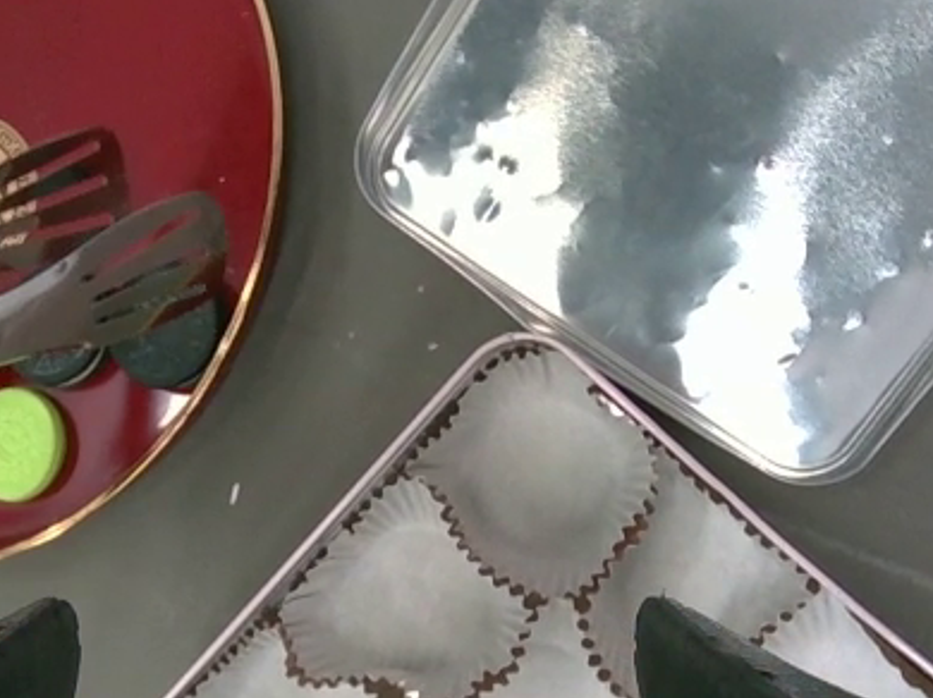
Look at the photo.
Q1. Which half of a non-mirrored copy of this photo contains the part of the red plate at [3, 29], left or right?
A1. left

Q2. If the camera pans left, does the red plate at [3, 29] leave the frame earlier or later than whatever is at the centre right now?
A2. later

